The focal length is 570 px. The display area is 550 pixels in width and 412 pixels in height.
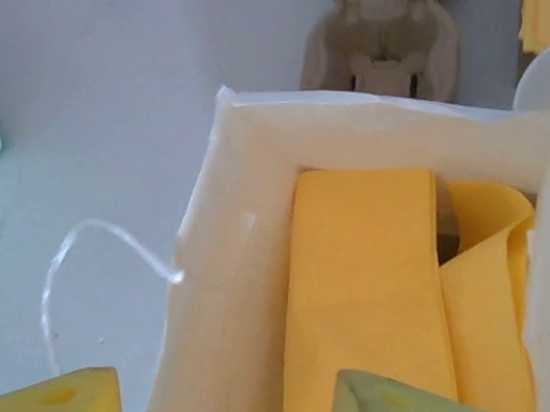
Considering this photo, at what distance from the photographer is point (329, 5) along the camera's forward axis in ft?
1.657

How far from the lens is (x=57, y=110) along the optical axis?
0.568m

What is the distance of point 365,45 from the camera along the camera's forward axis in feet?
1.429

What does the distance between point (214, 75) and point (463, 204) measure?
0.983 feet

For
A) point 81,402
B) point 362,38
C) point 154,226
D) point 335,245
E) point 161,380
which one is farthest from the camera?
point 154,226

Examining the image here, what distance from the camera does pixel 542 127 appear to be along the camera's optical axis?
18.6cm

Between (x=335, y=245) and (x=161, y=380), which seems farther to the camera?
(x=335, y=245)

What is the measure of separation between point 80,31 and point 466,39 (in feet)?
1.259

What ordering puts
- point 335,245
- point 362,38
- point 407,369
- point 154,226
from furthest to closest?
point 154,226
point 362,38
point 335,245
point 407,369

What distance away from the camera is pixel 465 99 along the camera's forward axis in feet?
1.476

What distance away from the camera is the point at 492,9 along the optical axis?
0.460 metres

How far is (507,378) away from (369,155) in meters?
0.104

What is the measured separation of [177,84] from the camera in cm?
53.1

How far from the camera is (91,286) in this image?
50.4cm

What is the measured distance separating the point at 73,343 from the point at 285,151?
335 mm

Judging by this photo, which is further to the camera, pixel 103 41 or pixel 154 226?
pixel 103 41

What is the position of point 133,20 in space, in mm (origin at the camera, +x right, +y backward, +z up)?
(-145, -568, 190)

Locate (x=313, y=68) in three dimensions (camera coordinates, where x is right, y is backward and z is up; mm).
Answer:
(27, -418, 100)

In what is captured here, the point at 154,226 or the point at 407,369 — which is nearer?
the point at 407,369

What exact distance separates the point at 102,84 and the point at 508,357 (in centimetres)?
47.0

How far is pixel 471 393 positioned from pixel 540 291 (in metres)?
0.050

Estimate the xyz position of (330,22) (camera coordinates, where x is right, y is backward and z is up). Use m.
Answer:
(0.041, -0.423, 0.136)

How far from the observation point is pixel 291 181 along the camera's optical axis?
0.920 ft
